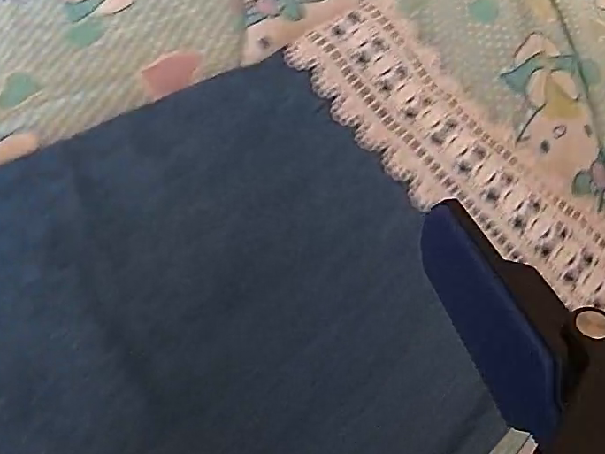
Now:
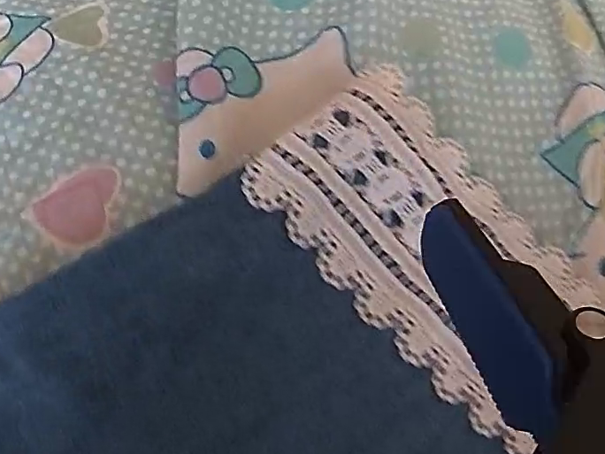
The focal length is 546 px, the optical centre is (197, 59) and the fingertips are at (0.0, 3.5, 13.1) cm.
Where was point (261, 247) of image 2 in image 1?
[295, 89]
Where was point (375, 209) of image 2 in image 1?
[372, 79]
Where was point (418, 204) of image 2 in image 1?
[403, 76]
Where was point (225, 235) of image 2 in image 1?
[271, 81]
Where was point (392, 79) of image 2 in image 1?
[390, 0]
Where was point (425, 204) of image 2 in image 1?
[407, 79]
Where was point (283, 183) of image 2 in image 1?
[311, 55]
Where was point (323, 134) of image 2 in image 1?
[340, 26]
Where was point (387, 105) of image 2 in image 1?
[385, 13]
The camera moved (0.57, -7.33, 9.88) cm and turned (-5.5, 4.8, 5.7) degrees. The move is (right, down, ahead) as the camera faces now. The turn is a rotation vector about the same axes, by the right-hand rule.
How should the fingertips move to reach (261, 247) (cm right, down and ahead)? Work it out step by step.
Match in image 1: (295, 89)
Lens distortion: small
With the camera's turn undone = (295, 89) rotated by (5.5, -4.8, -5.7) degrees = (248, 29)
Shift in y = 29 - 247 = -218 px
Pixels from centre = 29 - 59 = -30 px
Depth = (focal length · move down - pixels from centre · move ahead) / shift = (546 · (-7.33) - (-30) · 9.88) / (-218) = (-4002.18 - (-296.4)) / (-218) = -3705.78 / (-218) = 17.0 cm
Right of the camera ≈ 2.1 cm
Down from the camera ≈ 6.1 cm
Offset = (right, down, depth) - fingertips = (2.1, 6.1, 17.0) - (0.0, 3.5, 13.1) = (2.1, 2.6, 3.9) cm
Would the fingertips close on that exact spot? no
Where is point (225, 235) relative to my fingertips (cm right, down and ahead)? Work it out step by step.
Match in image 1: (271, 81)
Lens distortion: small
With the camera's turn undone = (271, 81) rotated by (5.5, -4.8, -5.7) degrees = (224, 23)
Shift in y = 23 - 235 = -212 px
Pixels from centre = 23 - 59 = -36 px
Depth = (focal length · move down - pixels from centre · move ahead) / shift = (546 · (-7.33) - (-36) · 9.88) / (-212) = (-4002.18 - (-355.68)) / (-212) = -3646.5 / (-212) = 17.2 cm
Right of the camera ≈ 0.9 cm
Down from the camera ≈ 5.8 cm
Offset = (right, down, depth) - fingertips = (0.9, 5.8, 17.2) - (0.0, 3.5, 13.1) = (0.9, 2.3, 4.1) cm
Would the fingertips close on that exact spot? no
